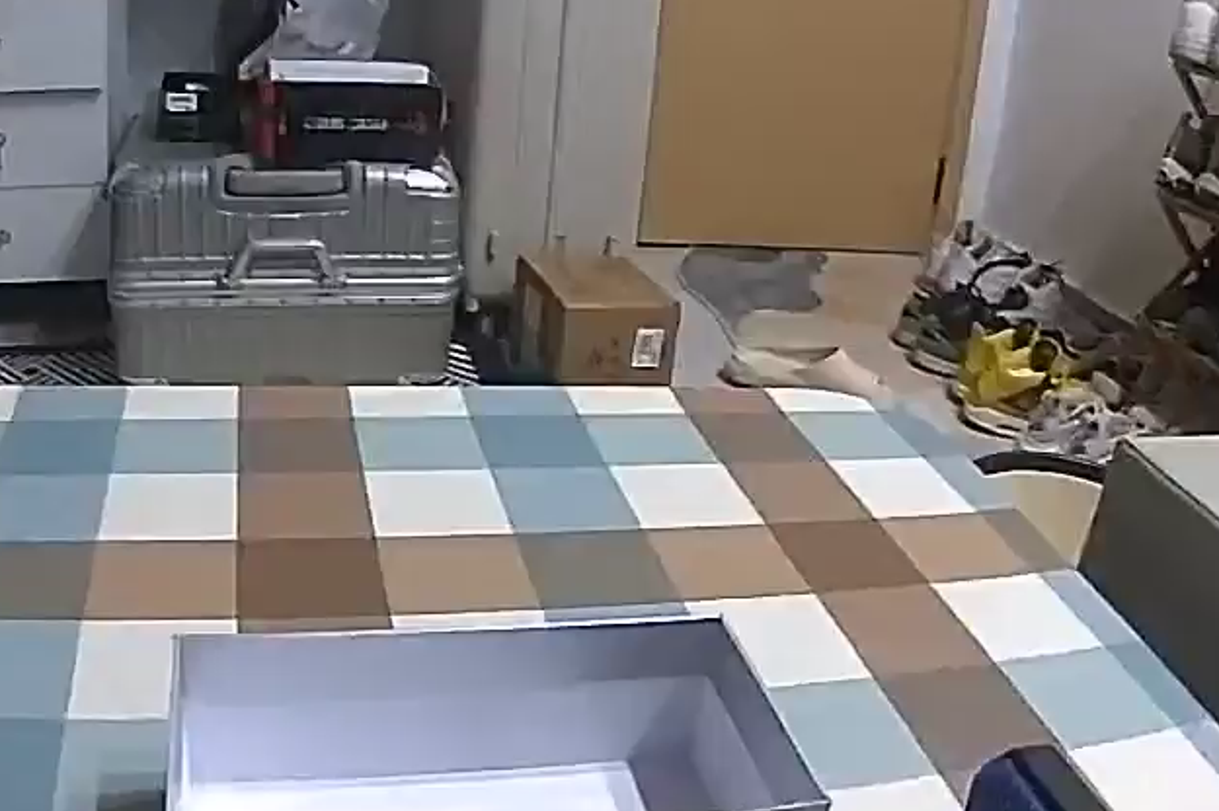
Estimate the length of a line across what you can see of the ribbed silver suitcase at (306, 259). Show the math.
True span ≈ 47.3 cm
Edge pixels: (110, 255), (461, 263)
Apparent span = √((461 − 110)² + (263 − 255)²) = 351 px
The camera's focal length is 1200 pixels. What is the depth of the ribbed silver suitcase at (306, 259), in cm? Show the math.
Depth = focal length × true span ÷ apparent span = 1200 × 47.3 ÷ 351 = 161.7 cm
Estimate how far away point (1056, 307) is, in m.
1.998
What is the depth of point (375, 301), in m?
1.613
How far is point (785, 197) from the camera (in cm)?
245.3
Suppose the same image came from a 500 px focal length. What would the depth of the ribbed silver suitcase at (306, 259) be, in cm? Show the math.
Depth = focal length × true span ÷ apparent span = 500 × 47.3 ÷ 351 = 67.4 cm
